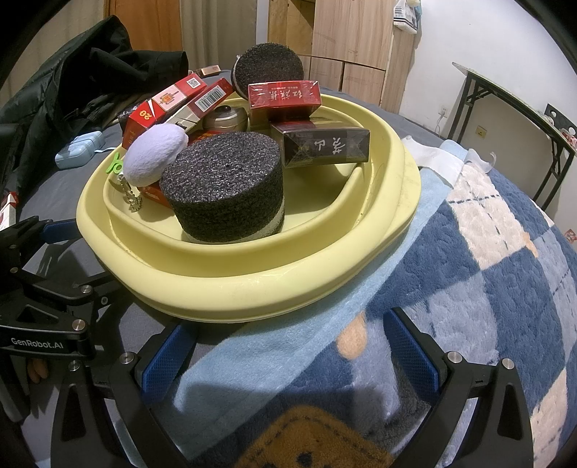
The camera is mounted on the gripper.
Point column 476, row 206 — depth? Give it in mm.
~166mm
which is deeper point column 323, row 181 or point column 285, row 246
point column 323, row 181
what is distance of point column 299, row 372 to the camera
Give it in mm.
~88mm
I want to know how far point column 249, row 325 is from the camera. Give it in mm.
~101mm
Can you tell how far point column 194, row 395 is from the camera? Give it in mm.
~77mm
